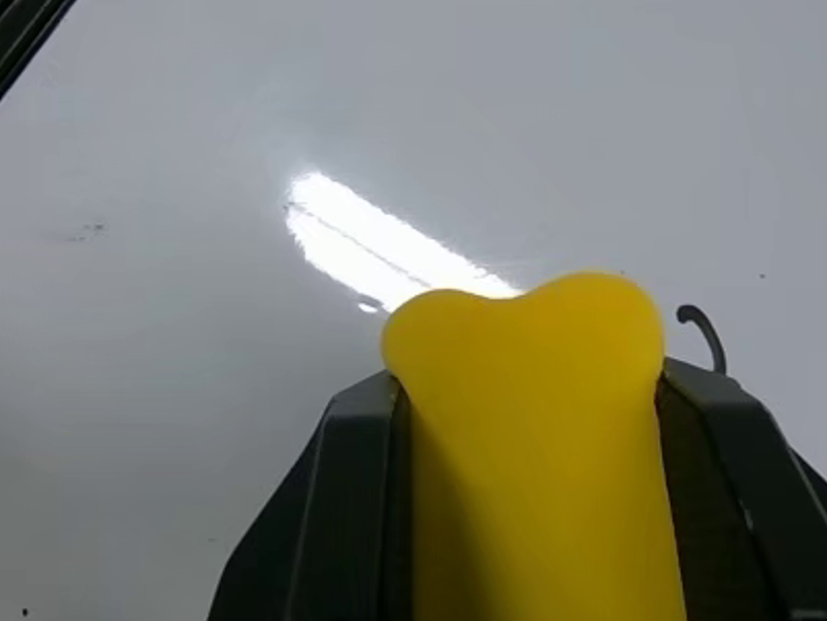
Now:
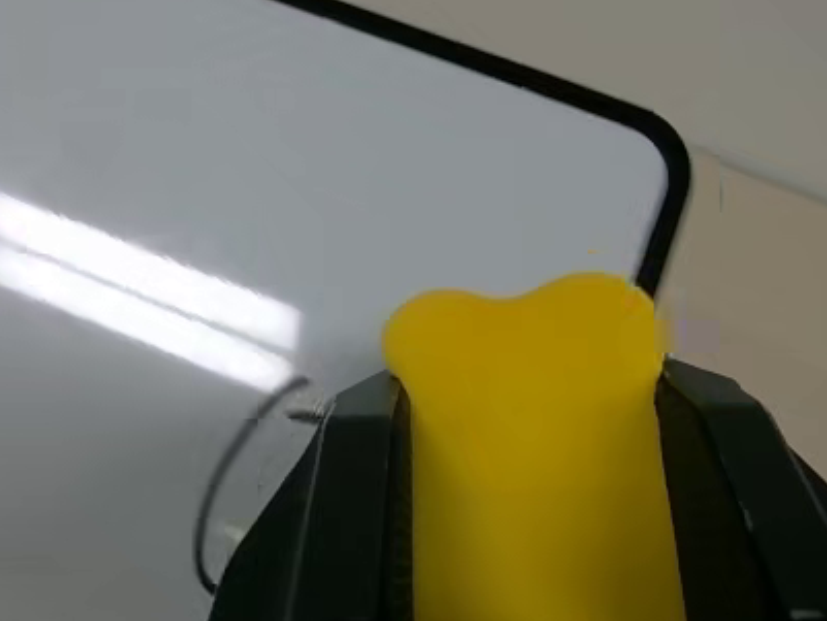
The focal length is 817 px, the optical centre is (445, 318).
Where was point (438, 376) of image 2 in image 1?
moved
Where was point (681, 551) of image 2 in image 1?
on the gripper
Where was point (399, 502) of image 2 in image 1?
on the gripper
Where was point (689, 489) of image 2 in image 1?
on the gripper
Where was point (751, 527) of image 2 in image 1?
on the gripper
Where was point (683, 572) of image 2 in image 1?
on the gripper
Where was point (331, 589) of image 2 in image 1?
on the gripper
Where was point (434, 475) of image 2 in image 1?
moved
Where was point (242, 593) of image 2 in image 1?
on the gripper
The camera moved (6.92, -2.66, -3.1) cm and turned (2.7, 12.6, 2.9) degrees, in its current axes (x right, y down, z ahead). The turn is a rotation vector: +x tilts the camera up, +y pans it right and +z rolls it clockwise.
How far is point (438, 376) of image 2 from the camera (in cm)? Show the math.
Same point in image 1: it moved, so can't triangulate
Estimated depth ≈ 9.7 cm
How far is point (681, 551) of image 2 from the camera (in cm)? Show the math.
Same point in image 1: it moves with the camera, so can't triangulate
Estimated depth ≈ 8.6 cm
